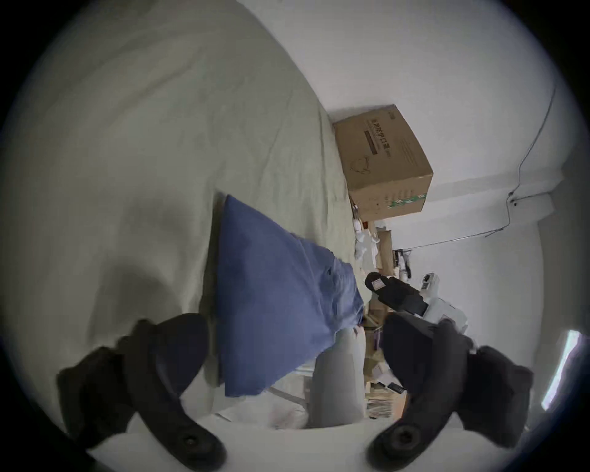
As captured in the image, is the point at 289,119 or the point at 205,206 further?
the point at 289,119

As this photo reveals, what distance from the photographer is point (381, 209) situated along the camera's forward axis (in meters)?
1.08

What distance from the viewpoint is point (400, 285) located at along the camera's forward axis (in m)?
0.28

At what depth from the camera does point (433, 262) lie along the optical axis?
2270 millimetres

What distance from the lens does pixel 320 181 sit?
0.44 meters

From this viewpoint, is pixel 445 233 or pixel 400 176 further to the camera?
pixel 445 233

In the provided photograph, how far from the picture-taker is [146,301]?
0.255ft

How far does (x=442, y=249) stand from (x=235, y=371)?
3.26 metres

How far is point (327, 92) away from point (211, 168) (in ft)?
3.62

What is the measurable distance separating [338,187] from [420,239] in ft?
8.00

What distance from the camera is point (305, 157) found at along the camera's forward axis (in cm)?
37.8

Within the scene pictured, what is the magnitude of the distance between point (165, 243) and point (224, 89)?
8.37 inches

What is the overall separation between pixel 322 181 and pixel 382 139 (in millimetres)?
739

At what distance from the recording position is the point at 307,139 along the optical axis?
0.42 meters

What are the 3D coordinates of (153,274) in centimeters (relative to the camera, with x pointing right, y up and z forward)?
(-9.1, -2.4, 8.6)

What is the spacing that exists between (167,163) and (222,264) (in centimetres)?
9.2

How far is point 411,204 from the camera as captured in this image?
100.6 centimetres

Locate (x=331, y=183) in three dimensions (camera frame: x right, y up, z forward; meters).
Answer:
(0.118, 0.173, 0.547)

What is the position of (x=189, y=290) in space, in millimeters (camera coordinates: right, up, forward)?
(-77, -39, 108)

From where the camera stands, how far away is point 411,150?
75.7cm

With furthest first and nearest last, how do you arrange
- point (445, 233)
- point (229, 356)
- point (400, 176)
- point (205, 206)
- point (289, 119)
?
point (445, 233) → point (400, 176) → point (289, 119) → point (205, 206) → point (229, 356)

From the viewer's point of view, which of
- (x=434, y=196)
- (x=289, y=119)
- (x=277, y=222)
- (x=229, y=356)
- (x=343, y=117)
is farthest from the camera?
(x=434, y=196)

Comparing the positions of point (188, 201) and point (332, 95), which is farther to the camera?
point (332, 95)
